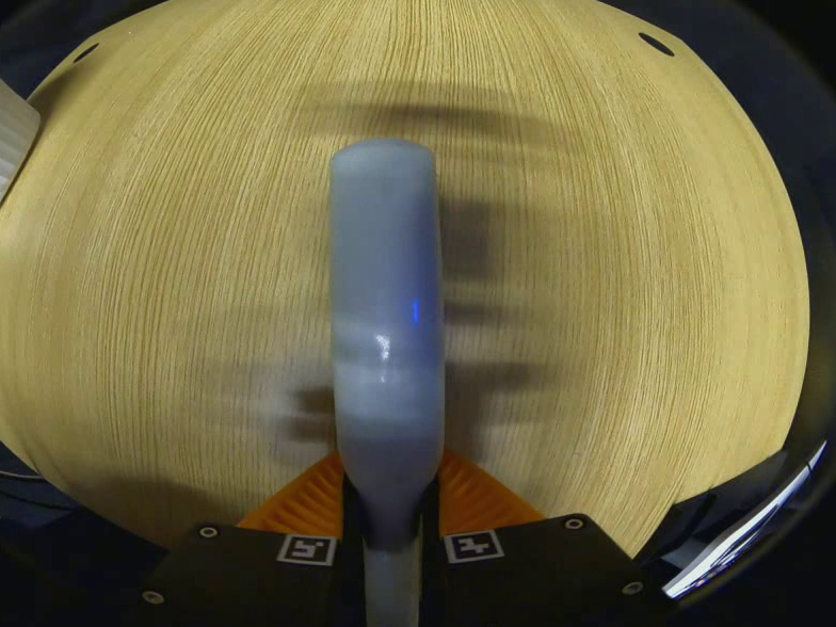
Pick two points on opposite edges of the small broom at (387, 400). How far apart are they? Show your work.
Physical size ≈ 3.4 cm
Edges: (333, 402), (443, 399)
Apparent size = √((443 − 333)² + (402 − 399)²) = 110 px
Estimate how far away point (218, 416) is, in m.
0.14
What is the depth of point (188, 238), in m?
0.14
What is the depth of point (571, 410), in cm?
13.3
